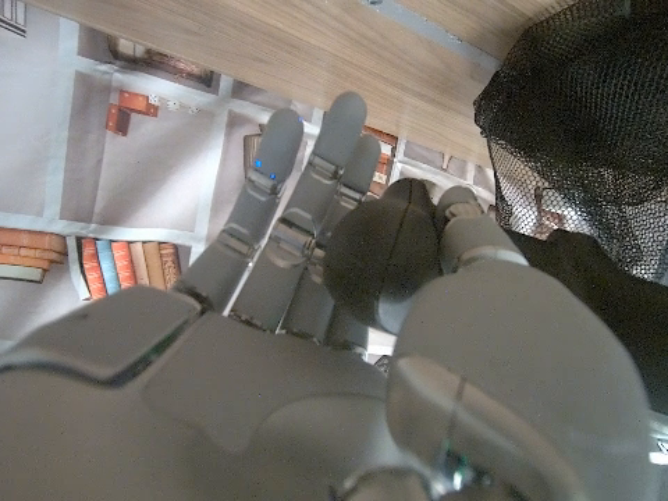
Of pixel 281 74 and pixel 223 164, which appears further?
pixel 223 164

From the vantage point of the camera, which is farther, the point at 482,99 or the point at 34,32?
the point at 34,32

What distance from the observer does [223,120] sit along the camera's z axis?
1.574 feet

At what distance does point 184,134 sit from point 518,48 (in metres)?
0.428

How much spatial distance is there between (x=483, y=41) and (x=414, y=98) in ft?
0.457

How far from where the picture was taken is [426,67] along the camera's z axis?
33.8cm

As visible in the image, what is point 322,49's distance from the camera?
0.343 metres

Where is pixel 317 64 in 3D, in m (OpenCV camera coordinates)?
(-0.019, -0.206, 0.378)

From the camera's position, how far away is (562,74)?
262 millimetres

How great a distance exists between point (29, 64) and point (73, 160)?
10.7 cm

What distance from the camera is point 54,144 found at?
0.415 m

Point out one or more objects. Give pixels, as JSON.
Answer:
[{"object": "game controller", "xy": [382, 248]}]

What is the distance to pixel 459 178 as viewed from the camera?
0.665m

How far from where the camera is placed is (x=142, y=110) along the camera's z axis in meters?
0.444

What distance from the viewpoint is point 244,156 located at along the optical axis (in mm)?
499

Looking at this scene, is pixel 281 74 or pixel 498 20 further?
pixel 281 74

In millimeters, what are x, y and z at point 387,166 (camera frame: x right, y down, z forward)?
(102, -148, 596)

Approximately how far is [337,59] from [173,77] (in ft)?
0.828
